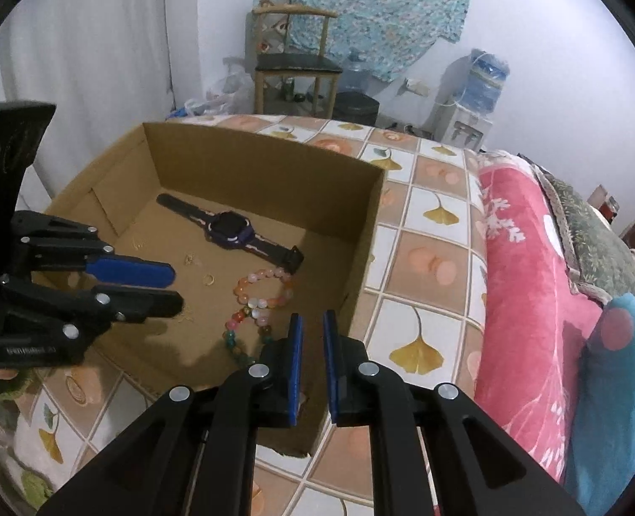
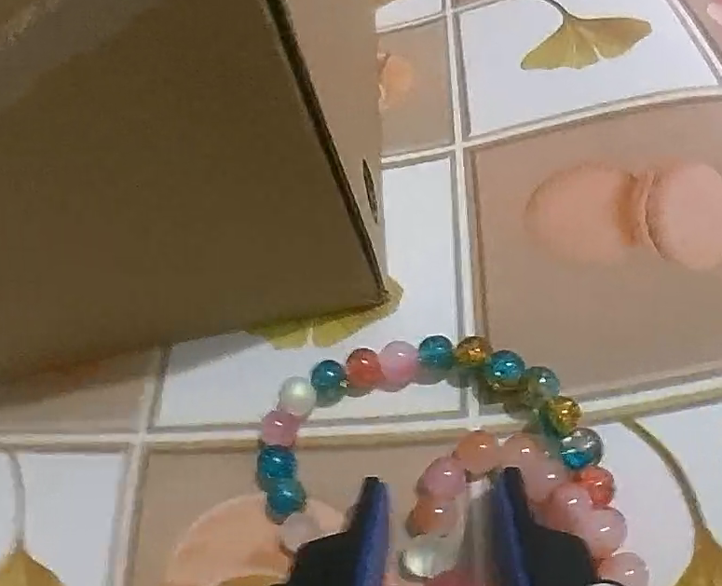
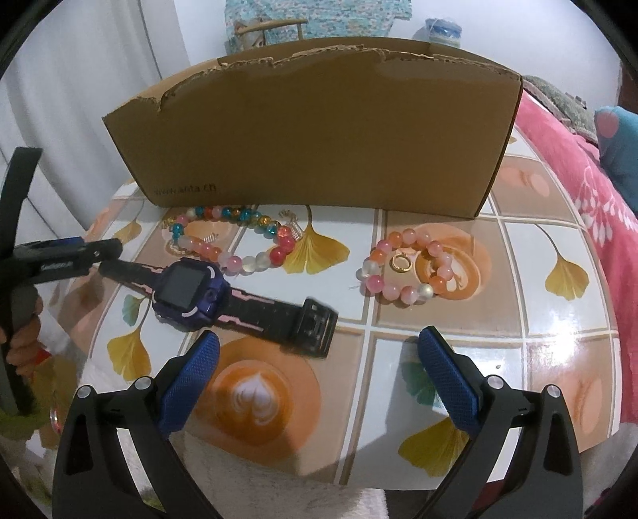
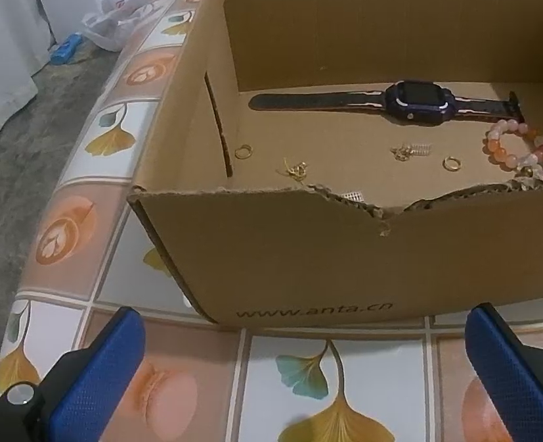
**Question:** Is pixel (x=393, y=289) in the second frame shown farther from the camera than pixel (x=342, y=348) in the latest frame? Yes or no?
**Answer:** no

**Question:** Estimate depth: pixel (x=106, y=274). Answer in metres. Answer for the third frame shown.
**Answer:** 0.165 m

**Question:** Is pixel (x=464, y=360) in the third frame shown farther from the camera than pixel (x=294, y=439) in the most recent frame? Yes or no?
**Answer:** no

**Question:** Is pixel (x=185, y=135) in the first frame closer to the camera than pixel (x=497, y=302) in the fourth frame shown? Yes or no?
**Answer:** no

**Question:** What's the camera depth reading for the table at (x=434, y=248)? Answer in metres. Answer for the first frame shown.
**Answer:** 0.294 m

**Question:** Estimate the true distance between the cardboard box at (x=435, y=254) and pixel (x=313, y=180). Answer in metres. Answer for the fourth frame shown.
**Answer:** 0.138 m

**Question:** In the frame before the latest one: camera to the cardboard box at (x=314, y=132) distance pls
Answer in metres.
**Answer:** 0.131 m

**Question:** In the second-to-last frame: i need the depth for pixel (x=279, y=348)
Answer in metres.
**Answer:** 0.121 m

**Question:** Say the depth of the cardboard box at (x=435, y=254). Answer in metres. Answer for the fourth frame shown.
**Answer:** 0.144 m

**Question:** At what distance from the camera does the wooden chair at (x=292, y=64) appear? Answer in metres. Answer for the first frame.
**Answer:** 0.952 m

